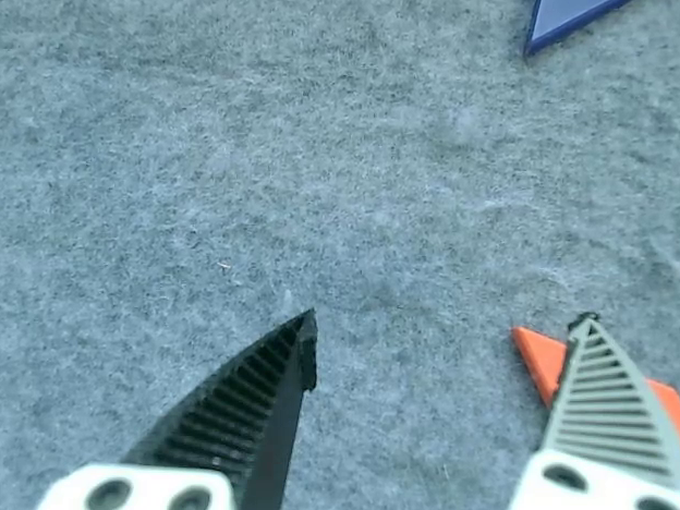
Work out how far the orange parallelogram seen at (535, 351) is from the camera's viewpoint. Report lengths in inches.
6.0 in
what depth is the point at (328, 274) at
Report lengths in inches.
6.8 in
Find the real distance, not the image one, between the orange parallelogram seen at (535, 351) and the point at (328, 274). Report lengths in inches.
2.8 in
